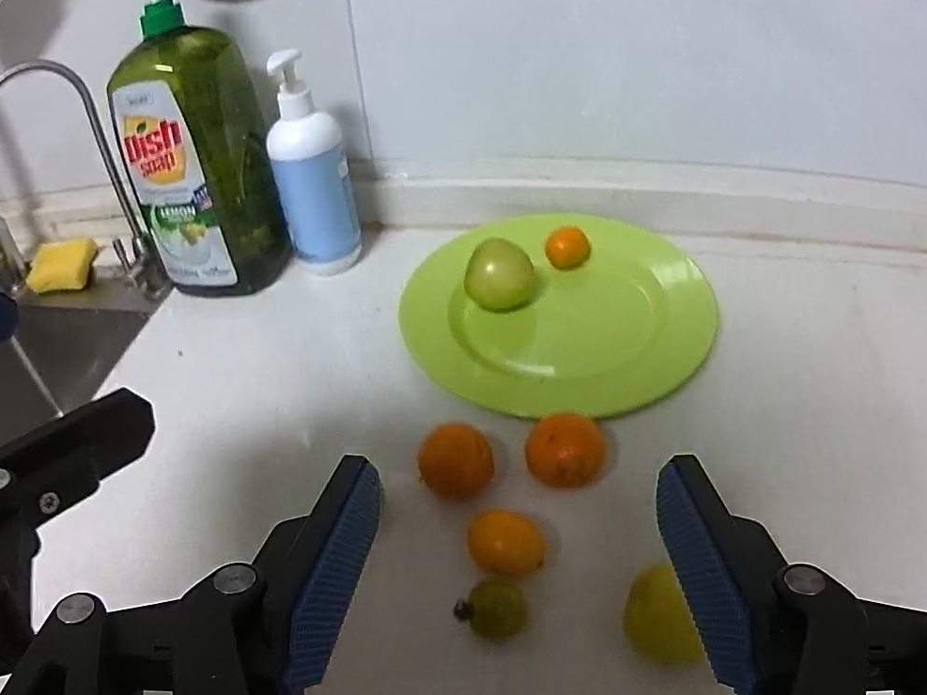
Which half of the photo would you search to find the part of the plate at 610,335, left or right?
Right.

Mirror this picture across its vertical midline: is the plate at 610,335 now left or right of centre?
Left.

